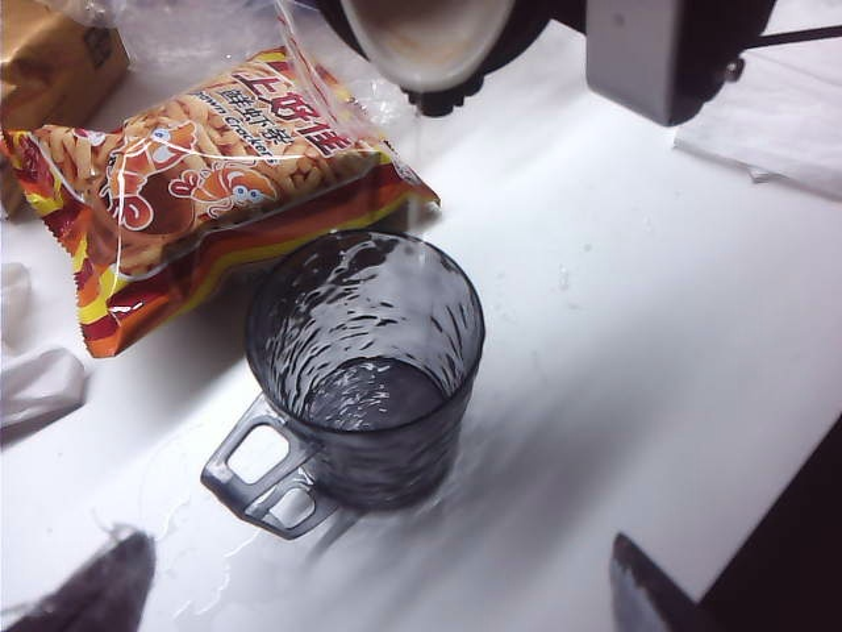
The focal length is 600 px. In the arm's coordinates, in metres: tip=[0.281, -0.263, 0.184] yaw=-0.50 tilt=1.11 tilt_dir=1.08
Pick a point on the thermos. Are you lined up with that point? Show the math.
Thermos: at (429, 40)
Where the gripper would land if lowered straight down: below the picture
Offset right in the picture ≈ 0.007 m
Offset up in the picture ≈ 0.100 m
Picture right, in the arm's axes = (cos(yaw), sin(yaw)) = (cos(-0.50), sin(-0.50)) = (0.878, -0.479)
Picture up, in the arm's axes = (-sin(yaw), cos(yaw)) = (0.479, 0.878)
Move = offset right × picture right + offset up × picture up = 0.007 × (0.878, -0.479) + 0.100 × (0.479, 0.878) = (0.054, 0.084) m
New position = tip + move = (0.281, -0.263) + (0.054, 0.084) = (0.335, -0.179) m
Distance to move = √(0.054² + 0.084²) = 0.100 m
Lined up (within 0.02 m)? 0.100 ≥ 0.02, so no
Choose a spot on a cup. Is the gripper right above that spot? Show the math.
Cup: at (365, 370)
Where the gripper would land if lowered straight down: below the picture
Offset right in the picture ≈ -0.023 m
Offset up in the picture ≈ 0.111 m
Picture right, in the arm's axes = (cos(yaw), sin(yaw)) = (cos(-0.50), sin(-0.50)) = (0.878, -0.479)
Picture up, in the arm's axes = (-sin(yaw), cos(yaw)) = (0.479, 0.878)
Move = offset right × picture right + offset up × picture up = -0.023 × (0.878, -0.479) + 0.111 × (0.479, 0.878) = (0.033, 0.108) m
New position = tip + move = (0.281, -0.263) + (0.033, 0.108) = (0.314, -0.155) m
Distance to move = √(0.033² + 0.108²) = 0.113 m
Lined up (within 0.02 m)? 0.113 ≥ 0.02, so no
